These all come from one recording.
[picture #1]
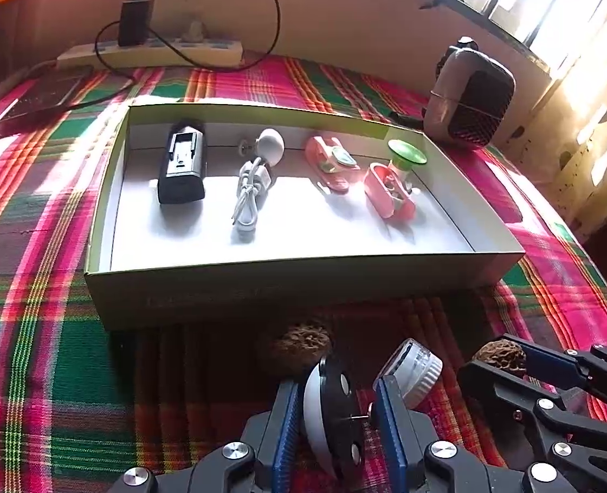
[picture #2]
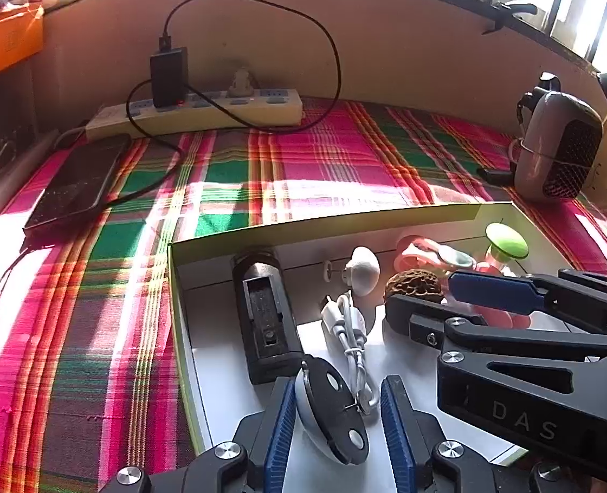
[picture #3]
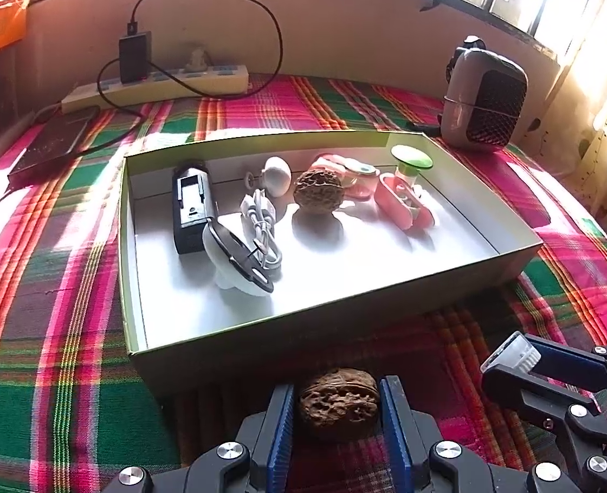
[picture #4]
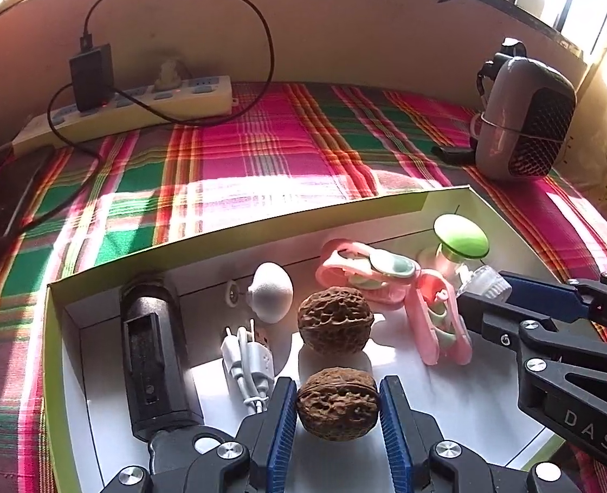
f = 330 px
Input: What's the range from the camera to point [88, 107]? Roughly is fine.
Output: ~0.29 m
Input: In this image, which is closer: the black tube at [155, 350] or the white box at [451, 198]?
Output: The black tube
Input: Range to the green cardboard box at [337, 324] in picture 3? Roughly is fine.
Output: ~0.14 m
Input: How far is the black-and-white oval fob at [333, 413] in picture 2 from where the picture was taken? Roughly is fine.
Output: ~0.11 m
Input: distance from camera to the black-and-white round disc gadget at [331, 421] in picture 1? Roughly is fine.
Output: ~0.09 m
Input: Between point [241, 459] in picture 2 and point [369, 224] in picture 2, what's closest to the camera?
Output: Point [241, 459] in picture 2
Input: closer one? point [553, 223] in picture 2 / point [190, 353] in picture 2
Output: Point [190, 353] in picture 2
